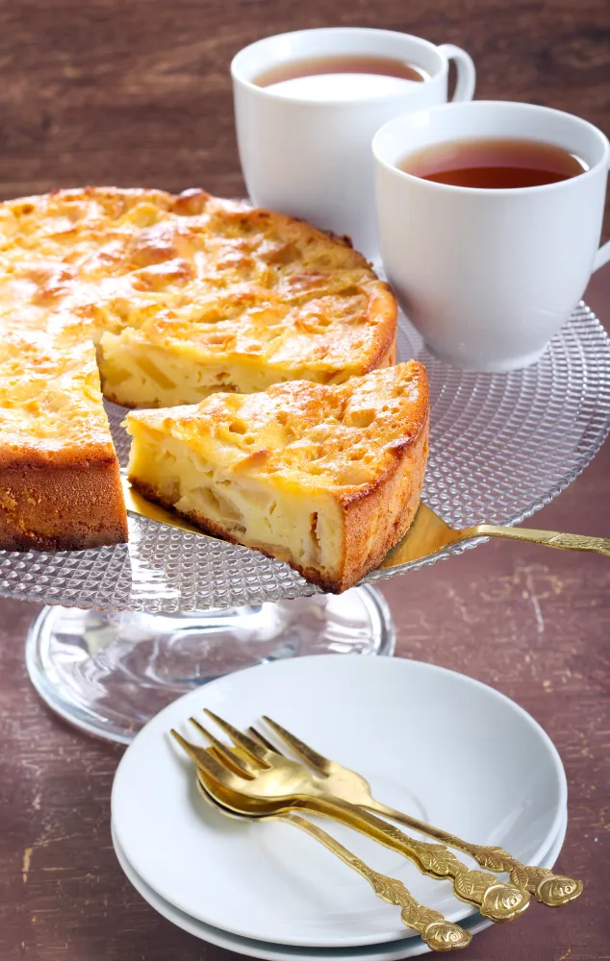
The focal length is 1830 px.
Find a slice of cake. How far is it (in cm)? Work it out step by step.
Position in the image: (296, 467)
Opposite edges: (129, 467), (423, 467)
Span in pixels = 423 − 129 = 294 px
Actual span ≈ 10.0 cm
Distance from the camera = focal length × actual span ÷ span in pixels = 1830 × 10.0 ÷ 294 = 62.2 cm
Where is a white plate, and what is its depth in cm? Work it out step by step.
Position in the image: (373, 739)
Opposite edges: (119, 843), (554, 751)
Span in pixels = √((554 − 119)² + (843 − 751)²) = 445 px
Actual span ≈ 15.0 cm
Distance from the camera = focal length × actual span ÷ span in pixels = 1830 × 15.0 ÷ 445 = 61.7 cm
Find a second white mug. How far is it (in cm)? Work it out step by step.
Position in the image: (489, 235)
Opposite edges: (489, 370), (491, 103)
Span in pixels = √((491 − 489)² + (370 − 103)²) = 267 px
Actual span ≈ 9.9 cm
Distance from the camera = focal length × actual span ÷ span in pixels = 1830 × 9.9 ÷ 267 = 67.9 cm
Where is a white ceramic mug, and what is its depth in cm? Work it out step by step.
Position in the image: (329, 131)
Opposite edges: (250, 198), (425, 40)
Span in pixels = √((425 − 250)² + (198 − 40)²) = 236 px
Actual span ≈ 9.7 cm
Distance from the camera = focal length × actual span ÷ span in pixels = 1830 × 9.7 ÷ 236 = 75.2 cm
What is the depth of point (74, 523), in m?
0.632
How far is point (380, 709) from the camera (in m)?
0.652
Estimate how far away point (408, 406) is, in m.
0.629
